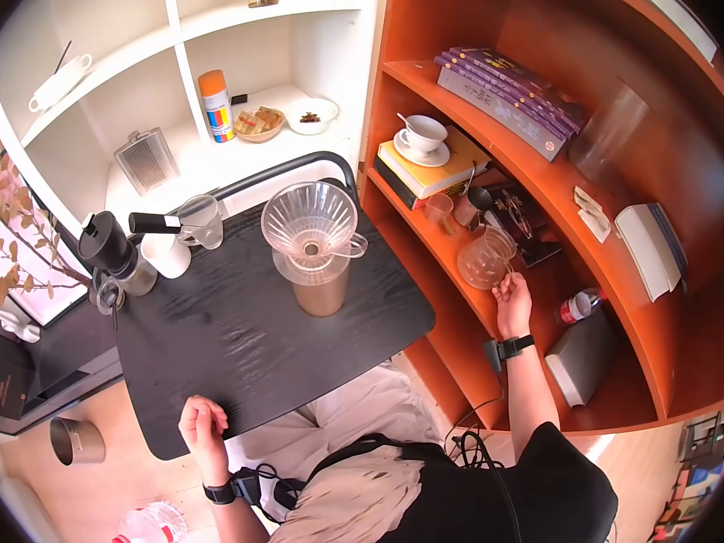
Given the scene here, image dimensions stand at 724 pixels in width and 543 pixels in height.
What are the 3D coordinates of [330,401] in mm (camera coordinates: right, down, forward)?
(-64, 272, 531)

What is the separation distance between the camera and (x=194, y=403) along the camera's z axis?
0.996ft

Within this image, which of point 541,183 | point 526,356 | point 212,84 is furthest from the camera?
point 212,84

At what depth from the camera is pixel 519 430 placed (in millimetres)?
361

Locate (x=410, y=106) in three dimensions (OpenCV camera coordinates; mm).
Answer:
(120, -401, 582)

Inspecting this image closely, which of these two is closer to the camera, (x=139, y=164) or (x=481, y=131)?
(x=481, y=131)

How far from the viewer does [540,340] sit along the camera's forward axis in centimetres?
53.7

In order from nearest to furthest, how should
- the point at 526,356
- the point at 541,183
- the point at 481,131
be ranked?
the point at 541,183
the point at 481,131
the point at 526,356

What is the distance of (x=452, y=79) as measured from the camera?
0.39 metres

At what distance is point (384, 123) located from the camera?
22.94 inches

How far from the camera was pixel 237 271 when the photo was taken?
1.580ft

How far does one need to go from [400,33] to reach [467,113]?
224 mm

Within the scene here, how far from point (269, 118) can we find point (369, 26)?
32.8 cm

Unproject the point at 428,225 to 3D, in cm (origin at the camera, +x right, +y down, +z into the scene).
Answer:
(16.2, -11.0, 65.6)

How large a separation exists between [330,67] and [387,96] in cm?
19.2

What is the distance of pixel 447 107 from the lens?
1.291 feet

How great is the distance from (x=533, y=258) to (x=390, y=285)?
14.59 inches

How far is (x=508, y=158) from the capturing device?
0.35 meters

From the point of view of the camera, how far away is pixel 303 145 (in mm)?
610

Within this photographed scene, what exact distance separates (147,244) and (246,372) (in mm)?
291

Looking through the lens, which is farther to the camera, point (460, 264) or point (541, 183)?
point (460, 264)

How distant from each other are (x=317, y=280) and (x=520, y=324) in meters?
0.37
